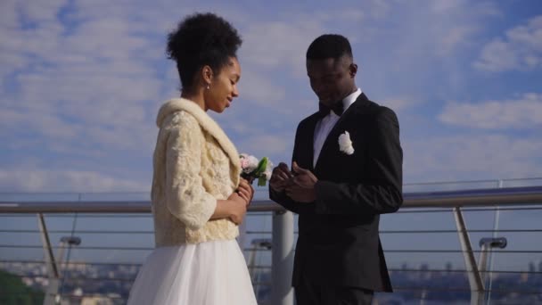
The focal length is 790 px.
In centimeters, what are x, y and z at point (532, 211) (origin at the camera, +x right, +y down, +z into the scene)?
(141, 32, 426)

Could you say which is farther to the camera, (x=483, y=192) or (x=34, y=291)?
(x=34, y=291)

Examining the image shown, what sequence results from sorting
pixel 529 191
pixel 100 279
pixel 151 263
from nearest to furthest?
pixel 151 263, pixel 529 191, pixel 100 279

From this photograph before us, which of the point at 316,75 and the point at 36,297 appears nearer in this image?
the point at 316,75

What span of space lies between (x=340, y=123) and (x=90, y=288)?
11.6 ft

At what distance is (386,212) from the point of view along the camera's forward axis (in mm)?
2879

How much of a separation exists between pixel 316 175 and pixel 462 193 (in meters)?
1.38

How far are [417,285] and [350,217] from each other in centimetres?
174

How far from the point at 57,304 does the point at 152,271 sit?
360 centimetres

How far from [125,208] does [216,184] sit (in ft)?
9.85

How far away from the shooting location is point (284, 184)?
300 cm

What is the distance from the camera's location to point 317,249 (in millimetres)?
2930

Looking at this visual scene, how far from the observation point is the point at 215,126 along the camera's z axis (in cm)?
275

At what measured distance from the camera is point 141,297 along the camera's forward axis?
269 centimetres

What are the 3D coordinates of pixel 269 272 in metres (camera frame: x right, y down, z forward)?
(-0.01, 0.78, 5.15)

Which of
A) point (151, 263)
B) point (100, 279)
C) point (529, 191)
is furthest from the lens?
point (100, 279)

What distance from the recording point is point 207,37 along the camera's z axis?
111 inches

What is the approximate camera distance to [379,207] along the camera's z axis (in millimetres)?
2844

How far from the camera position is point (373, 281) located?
2.88 m

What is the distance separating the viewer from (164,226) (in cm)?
272

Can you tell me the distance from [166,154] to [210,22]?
0.53 m

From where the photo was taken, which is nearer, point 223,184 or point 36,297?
point 223,184

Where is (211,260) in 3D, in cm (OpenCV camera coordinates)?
(-20, 37, 268)
